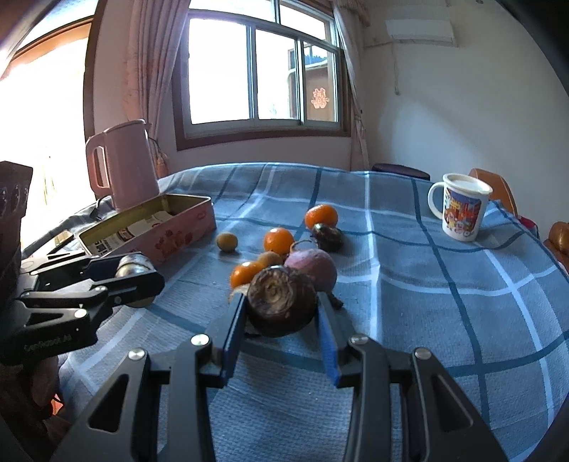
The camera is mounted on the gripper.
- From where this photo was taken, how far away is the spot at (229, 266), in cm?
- 24.5 cm
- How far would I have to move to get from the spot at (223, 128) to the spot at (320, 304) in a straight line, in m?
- 1.513 m
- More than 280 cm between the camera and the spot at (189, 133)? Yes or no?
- no
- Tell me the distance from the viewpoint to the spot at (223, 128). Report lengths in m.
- 1.315 m
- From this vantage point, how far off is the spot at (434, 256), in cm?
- 24.0 cm
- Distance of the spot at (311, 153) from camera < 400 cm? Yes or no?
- yes
